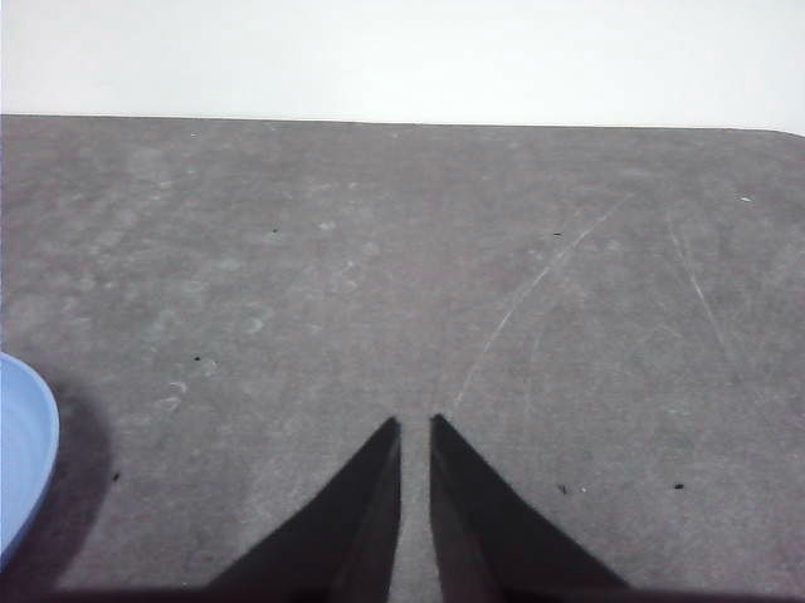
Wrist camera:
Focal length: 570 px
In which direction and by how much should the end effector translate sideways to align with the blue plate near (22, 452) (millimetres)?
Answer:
173 mm left
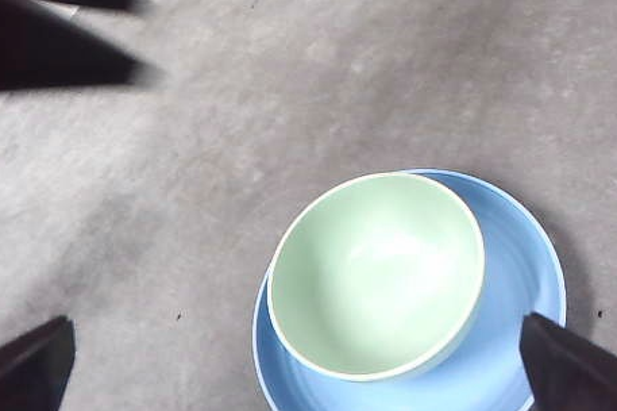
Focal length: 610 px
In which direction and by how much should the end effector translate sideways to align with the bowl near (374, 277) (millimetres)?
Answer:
53 mm right
